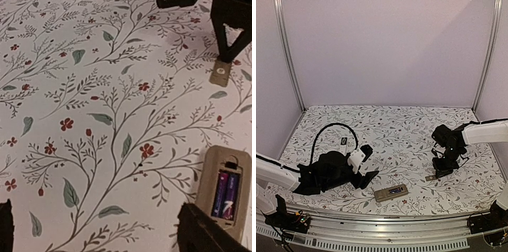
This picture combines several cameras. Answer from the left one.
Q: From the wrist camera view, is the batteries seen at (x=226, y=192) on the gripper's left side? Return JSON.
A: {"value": false}
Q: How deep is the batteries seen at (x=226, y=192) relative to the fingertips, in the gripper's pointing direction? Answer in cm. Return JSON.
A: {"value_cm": 6.1}
